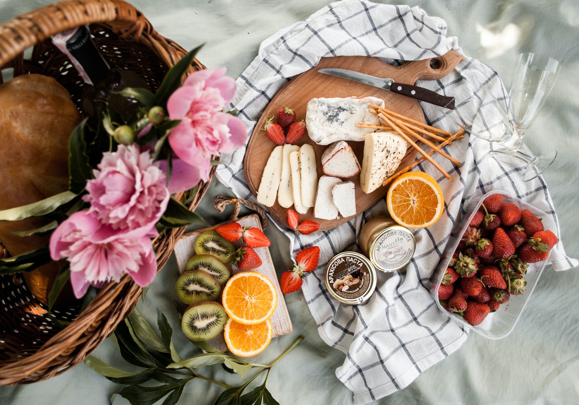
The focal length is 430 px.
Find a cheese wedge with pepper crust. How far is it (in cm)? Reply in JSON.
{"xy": [380, 158], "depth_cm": 61.7}
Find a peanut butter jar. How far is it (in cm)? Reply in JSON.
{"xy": [387, 243], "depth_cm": 63.7}
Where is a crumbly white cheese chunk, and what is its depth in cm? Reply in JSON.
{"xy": [340, 118], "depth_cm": 63.4}
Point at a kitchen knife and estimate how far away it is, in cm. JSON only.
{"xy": [393, 87], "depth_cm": 64.2}
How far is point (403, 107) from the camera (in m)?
0.664
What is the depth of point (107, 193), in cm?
34.1
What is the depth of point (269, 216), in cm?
67.4
